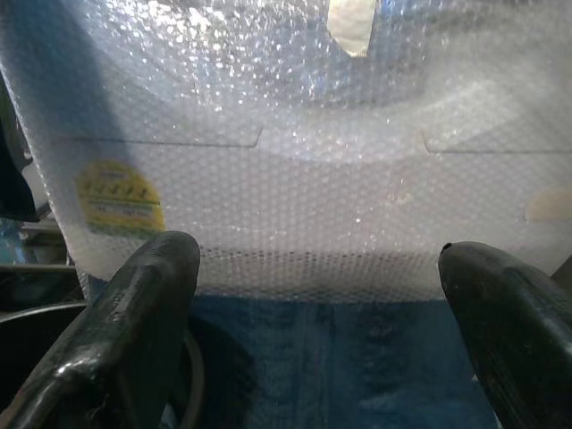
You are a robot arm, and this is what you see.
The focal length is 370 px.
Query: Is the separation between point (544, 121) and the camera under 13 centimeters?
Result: No
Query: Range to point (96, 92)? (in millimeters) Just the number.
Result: 278
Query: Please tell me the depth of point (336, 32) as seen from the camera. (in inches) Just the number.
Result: 10.1
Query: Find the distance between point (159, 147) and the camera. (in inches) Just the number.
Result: 11.7
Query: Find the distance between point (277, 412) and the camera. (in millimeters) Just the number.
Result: 442
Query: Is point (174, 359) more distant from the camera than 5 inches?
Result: No
